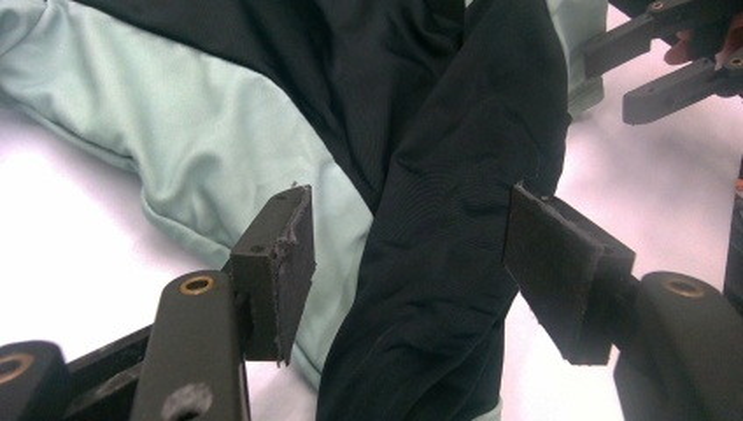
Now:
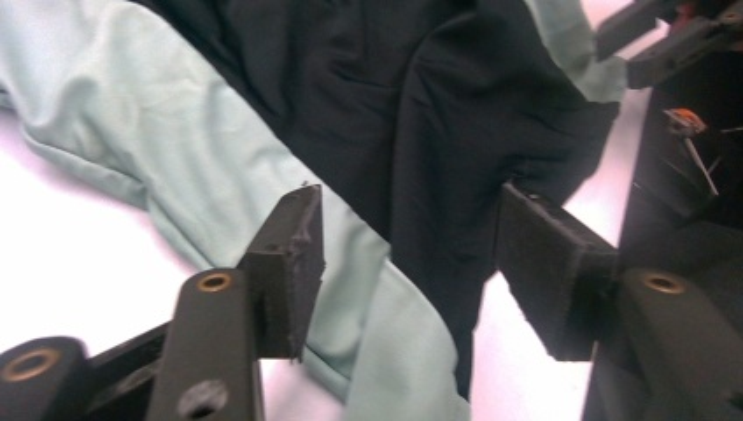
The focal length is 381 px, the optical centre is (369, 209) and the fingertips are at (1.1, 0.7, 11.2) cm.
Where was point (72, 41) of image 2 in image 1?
[198, 110]
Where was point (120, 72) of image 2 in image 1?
[242, 149]
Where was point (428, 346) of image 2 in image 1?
out of view
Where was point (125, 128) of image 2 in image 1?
[243, 209]
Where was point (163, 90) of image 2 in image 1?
[278, 167]
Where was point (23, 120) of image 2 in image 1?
[146, 189]
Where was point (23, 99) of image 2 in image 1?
[150, 170]
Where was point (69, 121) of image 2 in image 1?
[187, 194]
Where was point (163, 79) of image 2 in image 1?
[279, 156]
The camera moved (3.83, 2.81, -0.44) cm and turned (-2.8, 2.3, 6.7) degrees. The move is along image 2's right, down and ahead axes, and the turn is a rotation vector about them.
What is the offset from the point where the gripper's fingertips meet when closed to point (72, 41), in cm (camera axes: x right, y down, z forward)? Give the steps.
Match in image 1: (198, 110)
Lens distortion: small
Corrected for the turn = (198, 110) rotated by (2.8, -2.3, -6.7) degrees = (165, 110)
Shift in x = 165 − 72 = 93 px
Pixels from centre = 165 − 369 = -204 px
Depth = (focal length × move right − pixels from centre × move ahead) / shift = (381 × 3.83 − (-204) × (-0.44)) / 93 = (1459.23 − 89.76) / 93 = 1369.47 / 93 = 14.7 cm
Right of the camera ≈ -11.6 cm
Down from the camera ≈ -6.6 cm
From the fingertips = (right, down, depth) − fingertips = (-11.6, -6.6, 14.7) − (1.1, 0.7, 11.2) = (-12.7, -7.3, 3.5) cm
Between the fingers? no
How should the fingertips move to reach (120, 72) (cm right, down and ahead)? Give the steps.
Match in image 1: (242, 149)
Lens distortion: small
Corrected for the turn = (242, 149) rotated by (2.8, -2.3, -6.7) degrees = (216, 145)
Shift in x = 216 − 120 = 96 px
Pixels from centre = 216 − 369 = -153 px
Depth = (focal length × move right − pixels from centre × move ahead) / shift = (381 × 3.83 − (-153) × (-0.44)) / 96 = (1459.23 − 67.32) / 96 = 1391.91 / 96 = 14.5 cm
Right of the camera ≈ -9.6 cm
Down from the camera ≈ -5.3 cm
From the fingertips = (right, down, depth) − fingertips = (-9.6, -5.3, 14.5) − (1.1, 0.7, 11.2) = (-10.7, -6.0, 3.3) cm
Between the fingers? no
